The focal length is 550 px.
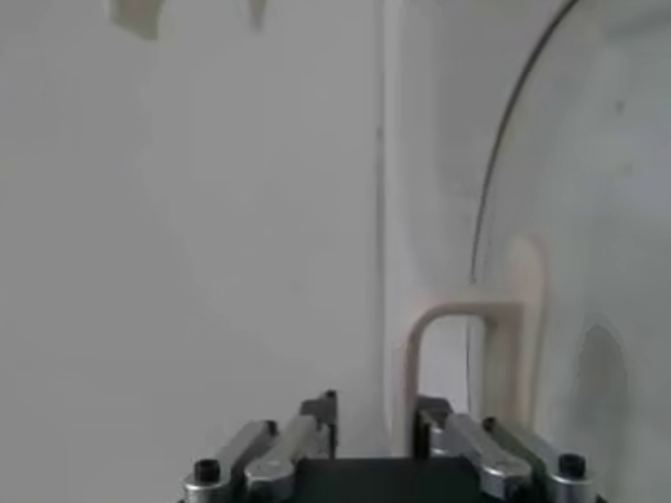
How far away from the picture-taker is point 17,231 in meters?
0.57

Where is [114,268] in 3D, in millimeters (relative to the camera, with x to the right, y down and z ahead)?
(-236, 18, 590)

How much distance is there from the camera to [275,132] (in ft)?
1.92

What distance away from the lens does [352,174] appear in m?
0.60

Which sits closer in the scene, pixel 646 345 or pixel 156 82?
pixel 646 345

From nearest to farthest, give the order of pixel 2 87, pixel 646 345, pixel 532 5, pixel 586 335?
pixel 646 345 < pixel 586 335 < pixel 532 5 < pixel 2 87

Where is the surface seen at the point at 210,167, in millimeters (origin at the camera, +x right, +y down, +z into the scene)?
(-131, -87, 584)

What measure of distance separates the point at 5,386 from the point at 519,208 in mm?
582

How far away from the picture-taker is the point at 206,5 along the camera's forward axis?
556 mm

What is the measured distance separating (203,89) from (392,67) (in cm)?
19.3

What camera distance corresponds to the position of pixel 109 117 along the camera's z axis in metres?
0.56

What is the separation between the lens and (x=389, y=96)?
56.1 cm

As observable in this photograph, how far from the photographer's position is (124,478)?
0.63m

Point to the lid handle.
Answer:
(472, 309)

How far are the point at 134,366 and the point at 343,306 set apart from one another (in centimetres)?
24.4

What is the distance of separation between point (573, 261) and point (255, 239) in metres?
0.41

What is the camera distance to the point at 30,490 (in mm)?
622

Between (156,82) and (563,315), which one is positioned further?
(156,82)
